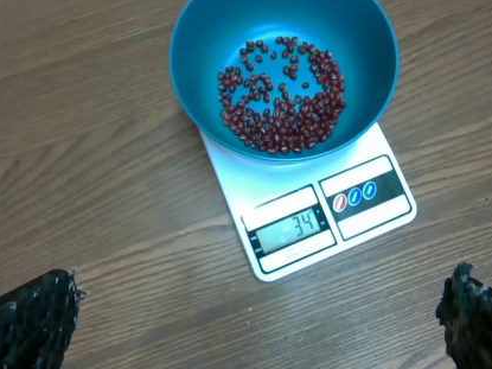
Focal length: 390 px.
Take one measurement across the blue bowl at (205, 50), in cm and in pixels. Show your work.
Real size ~ 16.7 cm
Edges: (170, 59), (398, 59)
Size in pixels = 398 - 170 = 228 px
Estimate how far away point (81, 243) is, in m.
0.341
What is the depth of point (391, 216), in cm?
33.3
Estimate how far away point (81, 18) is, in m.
0.408
